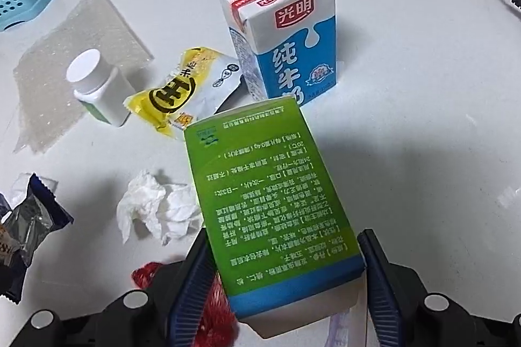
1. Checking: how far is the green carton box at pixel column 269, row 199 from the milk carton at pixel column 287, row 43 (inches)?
5.1 in
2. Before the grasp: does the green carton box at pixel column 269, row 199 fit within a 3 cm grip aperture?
no
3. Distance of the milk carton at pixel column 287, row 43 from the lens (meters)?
0.207 m
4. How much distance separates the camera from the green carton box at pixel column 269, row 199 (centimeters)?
11.1 cm
